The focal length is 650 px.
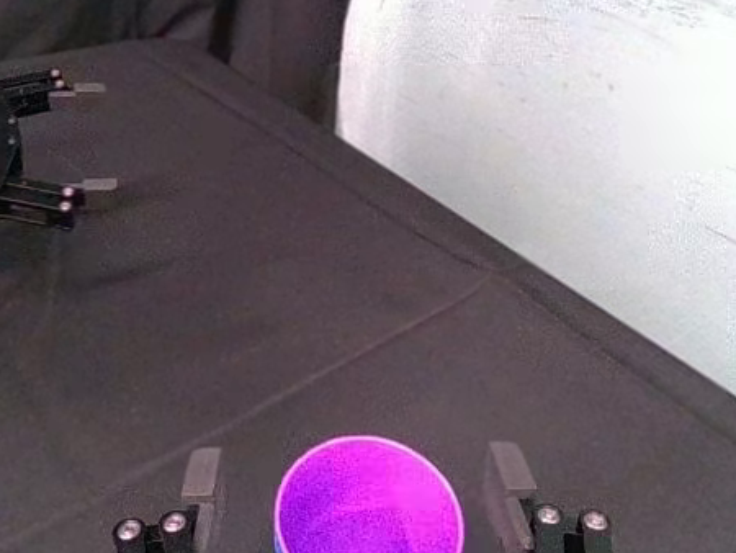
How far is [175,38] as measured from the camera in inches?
31.92

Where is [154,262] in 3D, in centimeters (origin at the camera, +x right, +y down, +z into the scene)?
(-15.5, -1.0, 45.6)

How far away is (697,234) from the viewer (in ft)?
2.20

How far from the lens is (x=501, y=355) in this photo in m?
0.42

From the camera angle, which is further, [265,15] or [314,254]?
[265,15]

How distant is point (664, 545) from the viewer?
33.0cm

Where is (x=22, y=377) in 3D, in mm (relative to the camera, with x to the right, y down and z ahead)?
(-202, 59, 360)

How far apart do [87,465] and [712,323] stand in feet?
2.04

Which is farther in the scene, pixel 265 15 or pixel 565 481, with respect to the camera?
pixel 265 15

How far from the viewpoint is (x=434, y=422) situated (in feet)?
1.22

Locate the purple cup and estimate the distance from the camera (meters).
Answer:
[370,516], 0.275 meters

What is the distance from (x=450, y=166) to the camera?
92.0 centimetres

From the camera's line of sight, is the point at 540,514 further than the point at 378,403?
No

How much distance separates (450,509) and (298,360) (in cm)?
17.4

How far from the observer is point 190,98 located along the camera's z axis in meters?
0.68

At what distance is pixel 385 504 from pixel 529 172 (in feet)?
2.02

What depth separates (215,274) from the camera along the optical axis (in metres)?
0.45

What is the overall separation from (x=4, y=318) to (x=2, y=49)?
453 mm
